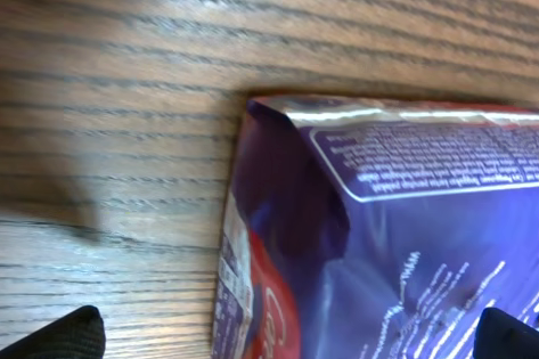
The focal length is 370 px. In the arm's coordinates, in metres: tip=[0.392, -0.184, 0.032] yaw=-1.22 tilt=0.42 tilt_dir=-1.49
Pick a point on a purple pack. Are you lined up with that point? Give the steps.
Purple pack: pixel (423, 212)
Going straight down, the gripper lands at: (280, 327)
Offset right in the image ≈ 0.025 m
Offset up in the image ≈ 0.038 m
Image right, in the arm's axes = (cos(yaw), sin(yaw)) = (cos(-1.22), sin(-1.22)) = (0.344, -0.939)
Image up, in the arm's axes = (-sin(yaw), cos(yaw)) = (0.939, 0.344)
Move = offset right · image right + offset up · image up = 0.025 · (0.344, -0.939) + 0.038 · (0.939, 0.344) = (0.044, -0.010) m
Goal = tip + move = (0.392, -0.184) + (0.044, -0.010) = (0.436, -0.194) m
Distance to move = √(0.044² + (-0.010)²) = 0.045 m
Lined up (within 0.02 m)? 0.045 ≥ 0.02, so no
